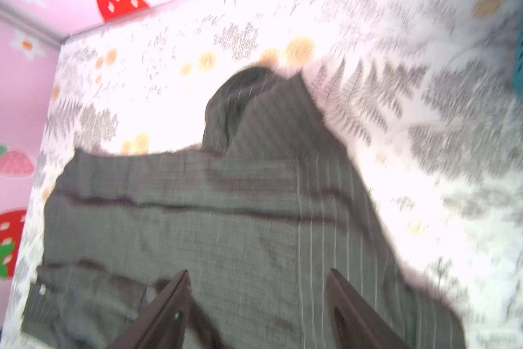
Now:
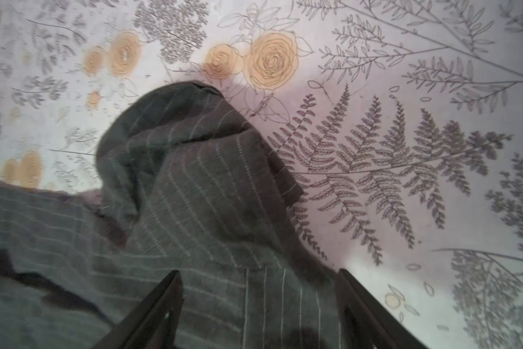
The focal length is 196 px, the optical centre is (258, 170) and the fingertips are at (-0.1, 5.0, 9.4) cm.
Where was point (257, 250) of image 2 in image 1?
[301, 146]
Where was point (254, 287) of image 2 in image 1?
[301, 165]
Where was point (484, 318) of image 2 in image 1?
[427, 160]
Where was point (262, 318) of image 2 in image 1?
[307, 181]
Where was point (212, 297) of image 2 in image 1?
[277, 176]
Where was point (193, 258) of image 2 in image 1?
[264, 156]
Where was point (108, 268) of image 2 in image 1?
[212, 174]
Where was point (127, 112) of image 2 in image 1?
[223, 86]
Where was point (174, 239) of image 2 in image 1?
[254, 146]
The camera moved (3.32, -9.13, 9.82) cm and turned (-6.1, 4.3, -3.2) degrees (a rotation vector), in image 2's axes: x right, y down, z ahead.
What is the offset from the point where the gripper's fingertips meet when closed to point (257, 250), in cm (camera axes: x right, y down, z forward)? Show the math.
Match in image 1: (301, 146)
Lens distortion: small
Without the rotation = (301, 146) rotated by (6.1, -4.3, 3.2) degrees = (288, 127)
Disparity in y = 127 - 250 = -123 px
Pixels from centre = 127 - 170 = -43 px
Depth = (focal length * move down - pixels from centre * move ahead) / disparity = (196 * (-9.13) - (-43) * 9.82) / (-123) = (-1789.48 - (-422.26)) / (-123) = -1367.22 / (-123) = 11.1 cm
Right of the camera: about -0.1 cm
Down from the camera: about 4.3 cm
Offset = (right, down, depth) - fingertips = (-0.1, 4.3, 11.1) - (-0.1, 5.0, 9.4) = (0.0, -0.7, 1.7) cm
Between the fingers? no
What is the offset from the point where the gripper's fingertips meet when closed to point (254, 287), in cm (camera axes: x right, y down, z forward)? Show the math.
Match in image 1: (301, 165)
Lens distortion: small
Without the rotation = (301, 165) rotated by (6.1, -4.3, 3.2) degrees = (287, 146)
Disparity in y = 146 - 287 = -141 px
Pixels from centre = 146 - 170 = -24 px
Depth = (focal length * move down - pixels from centre * move ahead) / disparity = (196 * (-9.13) - (-24) * 9.82) / (-141) = (-1789.48 - (-235.68)) / (-141) = -1553.8 / (-141) = 11.0 cm
Right of the camera: about -0.2 cm
Down from the camera: about 6.1 cm
Offset = (right, down, depth) - fingertips = (-0.2, 6.1, 11.0) - (-0.1, 5.0, 9.4) = (-0.1, 1.1, 1.6) cm
Between the fingers? maybe
